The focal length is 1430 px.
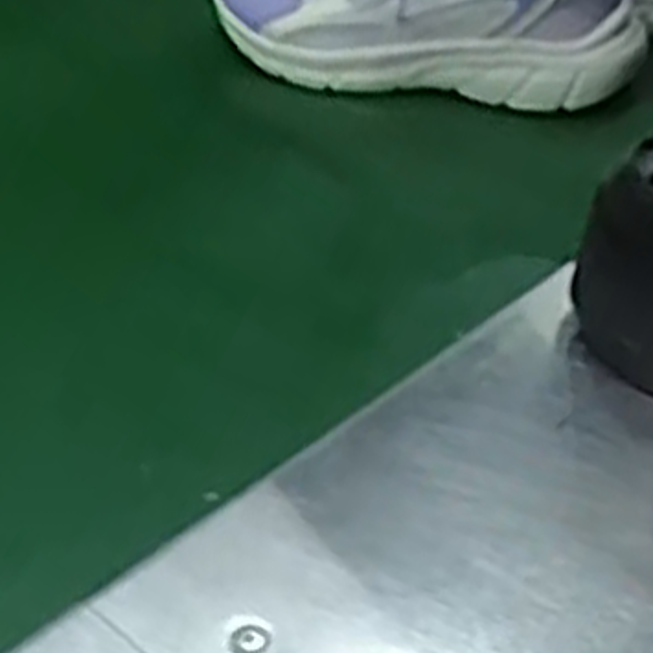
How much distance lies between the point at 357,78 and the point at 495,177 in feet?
0.320

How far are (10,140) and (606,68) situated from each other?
0.346 metres

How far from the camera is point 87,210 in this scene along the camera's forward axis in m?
0.791

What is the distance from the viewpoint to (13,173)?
2.773ft

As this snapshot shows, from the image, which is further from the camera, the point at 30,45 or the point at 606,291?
the point at 30,45

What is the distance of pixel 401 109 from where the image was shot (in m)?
0.825

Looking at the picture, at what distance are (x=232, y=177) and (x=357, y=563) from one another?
30.7cm

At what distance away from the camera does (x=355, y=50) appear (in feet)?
2.709

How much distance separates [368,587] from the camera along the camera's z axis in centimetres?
51.7

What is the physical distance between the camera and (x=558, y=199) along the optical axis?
0.824 m

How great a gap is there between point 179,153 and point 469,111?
167 mm

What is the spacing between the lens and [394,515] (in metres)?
0.535

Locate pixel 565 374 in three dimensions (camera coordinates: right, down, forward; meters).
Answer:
(0.099, 0.020, 0.596)

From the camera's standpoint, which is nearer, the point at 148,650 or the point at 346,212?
the point at 148,650

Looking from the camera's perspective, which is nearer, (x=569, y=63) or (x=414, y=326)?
(x=414, y=326)

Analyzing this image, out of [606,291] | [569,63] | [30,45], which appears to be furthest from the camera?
[30,45]

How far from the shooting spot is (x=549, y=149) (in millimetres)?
821

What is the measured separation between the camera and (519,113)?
824 mm

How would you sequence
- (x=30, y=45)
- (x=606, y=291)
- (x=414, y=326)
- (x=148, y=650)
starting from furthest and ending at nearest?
(x=30, y=45) > (x=414, y=326) > (x=606, y=291) > (x=148, y=650)

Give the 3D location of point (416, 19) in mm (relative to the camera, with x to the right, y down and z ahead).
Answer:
(49, -166, 795)

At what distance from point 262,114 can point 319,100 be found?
34 millimetres

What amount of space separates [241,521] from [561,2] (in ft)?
1.266

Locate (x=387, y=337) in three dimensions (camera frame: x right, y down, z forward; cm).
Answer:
(3.0, 0.6, 70.8)
